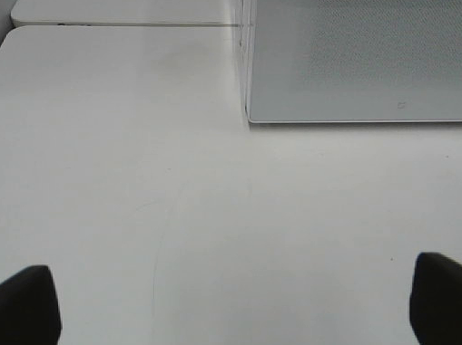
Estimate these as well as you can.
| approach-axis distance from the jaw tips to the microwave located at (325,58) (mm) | 389 |
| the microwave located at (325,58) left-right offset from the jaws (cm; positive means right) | +10.0 |
